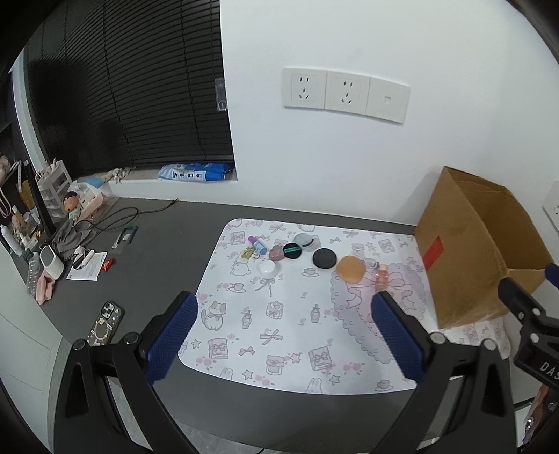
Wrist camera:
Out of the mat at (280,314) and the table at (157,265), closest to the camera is the mat.
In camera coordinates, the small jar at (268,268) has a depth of 0.44 meters.
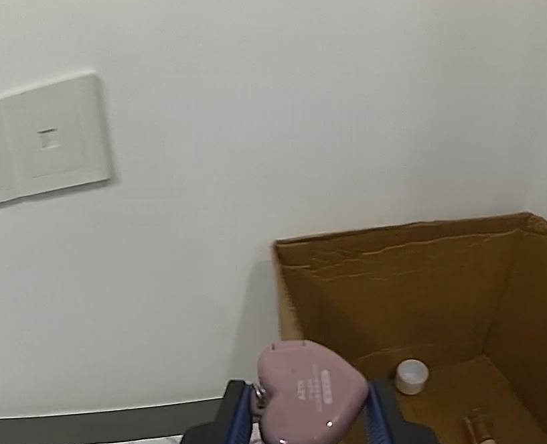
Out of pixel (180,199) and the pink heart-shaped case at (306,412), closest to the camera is the pink heart-shaped case at (306,412).
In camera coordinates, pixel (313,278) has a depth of 0.36 meters.
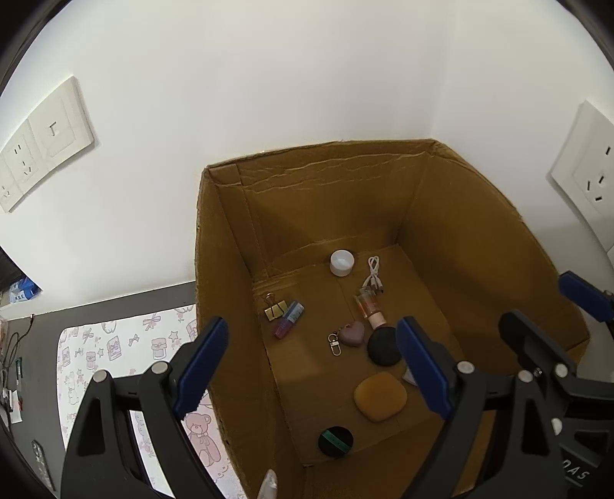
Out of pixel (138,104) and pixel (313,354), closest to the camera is pixel (138,104).
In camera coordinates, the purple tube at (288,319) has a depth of 0.31 meters.
